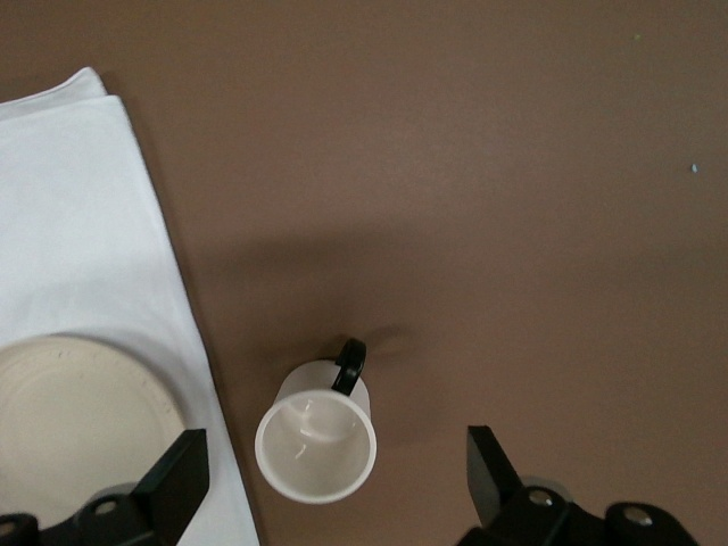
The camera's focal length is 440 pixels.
the spot at pixel column 313, row 406 range from camera - 16.5 inches.
the spot at pixel column 61, row 123 distance to camera - 14.9 inches.
the spot at pixel column 63, row 344 depth estimate - 15.8 inches.
range to the spot at pixel column 113, row 398 - 16.2 inches.
straight-line distance the spot at pixel column 294, row 462 to the spot at pixel column 113, row 398 - 7.2 inches.
